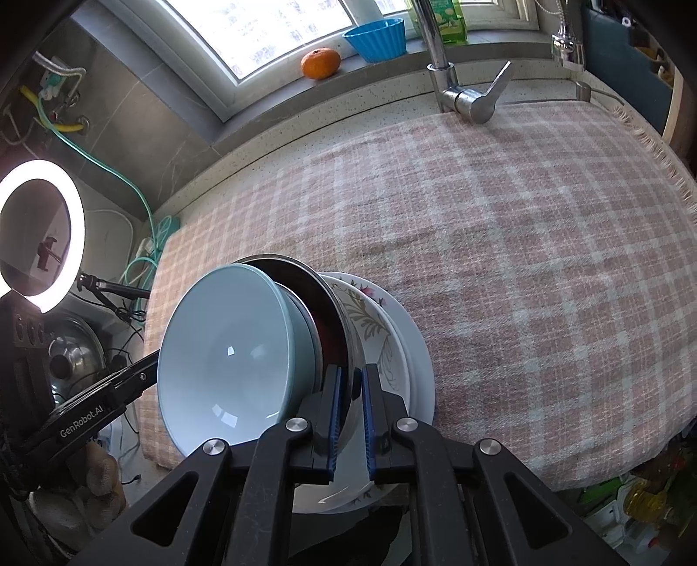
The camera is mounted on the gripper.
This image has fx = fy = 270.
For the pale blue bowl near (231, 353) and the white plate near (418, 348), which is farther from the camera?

the white plate

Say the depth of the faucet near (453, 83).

approximately 9 inches

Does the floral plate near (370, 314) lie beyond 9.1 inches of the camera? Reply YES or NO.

NO

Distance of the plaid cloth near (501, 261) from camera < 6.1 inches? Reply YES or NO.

NO

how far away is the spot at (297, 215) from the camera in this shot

approximately 12 inches

